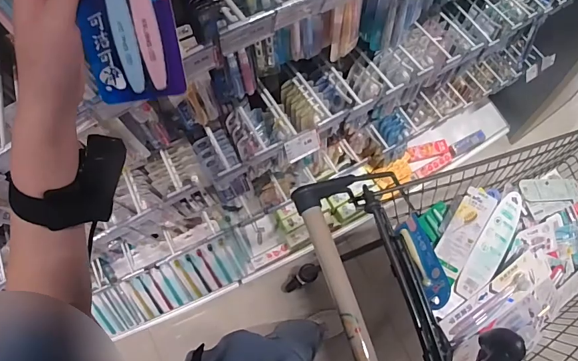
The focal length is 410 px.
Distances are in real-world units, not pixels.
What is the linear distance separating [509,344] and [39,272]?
21.15 inches

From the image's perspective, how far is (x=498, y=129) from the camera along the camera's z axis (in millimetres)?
1492

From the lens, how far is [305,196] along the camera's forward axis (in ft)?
1.75

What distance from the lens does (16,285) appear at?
0.28 meters

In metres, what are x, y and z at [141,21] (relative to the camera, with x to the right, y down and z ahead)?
(-0.088, -0.098, 0.227)

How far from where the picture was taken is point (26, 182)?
24.4 centimetres

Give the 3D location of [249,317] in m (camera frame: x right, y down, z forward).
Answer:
(-0.123, 0.474, 1.361)

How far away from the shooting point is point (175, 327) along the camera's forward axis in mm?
1369

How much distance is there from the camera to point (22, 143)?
0.23 meters

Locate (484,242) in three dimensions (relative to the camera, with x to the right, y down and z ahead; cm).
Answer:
(39.4, 12.5, 74.8)

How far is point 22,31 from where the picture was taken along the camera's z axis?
0.19 meters

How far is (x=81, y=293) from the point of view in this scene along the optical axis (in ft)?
1.06

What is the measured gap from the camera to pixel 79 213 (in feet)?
0.93
